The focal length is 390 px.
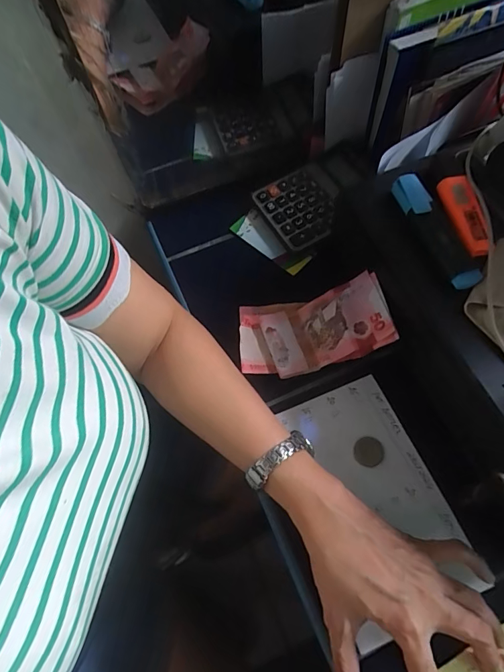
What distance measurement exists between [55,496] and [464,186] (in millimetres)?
374

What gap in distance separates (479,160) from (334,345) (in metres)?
0.213

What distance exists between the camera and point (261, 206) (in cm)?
46.4

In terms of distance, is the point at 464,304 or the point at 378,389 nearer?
the point at 464,304

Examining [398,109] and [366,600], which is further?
[398,109]

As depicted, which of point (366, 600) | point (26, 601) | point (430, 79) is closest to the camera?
point (26, 601)

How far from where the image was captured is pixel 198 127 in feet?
1.739

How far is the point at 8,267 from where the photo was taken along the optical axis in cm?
21.4

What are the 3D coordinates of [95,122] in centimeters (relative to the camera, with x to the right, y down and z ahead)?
(-14.6, -20.0, 36.9)

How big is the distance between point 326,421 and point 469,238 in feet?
0.641

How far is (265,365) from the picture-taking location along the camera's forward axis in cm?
38.1

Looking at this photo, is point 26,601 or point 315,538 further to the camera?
point 315,538

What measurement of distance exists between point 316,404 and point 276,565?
715 millimetres

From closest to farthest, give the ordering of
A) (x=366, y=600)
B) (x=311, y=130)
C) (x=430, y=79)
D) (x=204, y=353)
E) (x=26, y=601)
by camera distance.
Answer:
1. (x=26, y=601)
2. (x=366, y=600)
3. (x=204, y=353)
4. (x=430, y=79)
5. (x=311, y=130)

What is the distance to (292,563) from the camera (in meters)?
0.318

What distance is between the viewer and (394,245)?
1.157ft

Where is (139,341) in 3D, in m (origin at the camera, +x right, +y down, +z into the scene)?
(-0.092, 0.005, 0.323)

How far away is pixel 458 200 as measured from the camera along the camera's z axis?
329 millimetres

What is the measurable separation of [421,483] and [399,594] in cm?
10.1

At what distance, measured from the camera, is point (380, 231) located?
36.2 centimetres

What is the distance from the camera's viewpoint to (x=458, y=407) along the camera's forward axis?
314mm

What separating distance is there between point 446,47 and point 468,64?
0.026 metres

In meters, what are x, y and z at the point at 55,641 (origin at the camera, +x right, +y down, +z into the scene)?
(-0.103, 0.159, 0.205)
